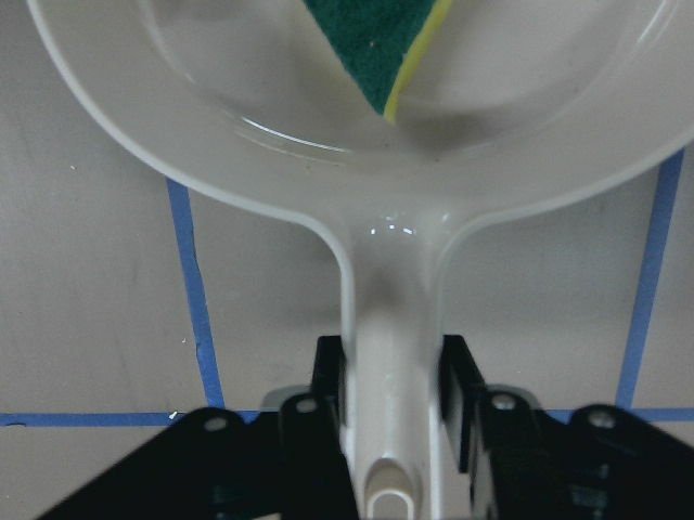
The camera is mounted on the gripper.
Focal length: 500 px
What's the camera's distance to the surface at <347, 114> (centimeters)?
18.6 centimeters from the camera.
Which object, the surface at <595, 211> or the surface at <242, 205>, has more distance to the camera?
The farther one is the surface at <595, 211>.
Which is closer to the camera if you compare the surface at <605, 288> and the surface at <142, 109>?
Closer: the surface at <142, 109>
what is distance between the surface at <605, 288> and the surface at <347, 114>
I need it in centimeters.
Looks like 16.5 centimeters.
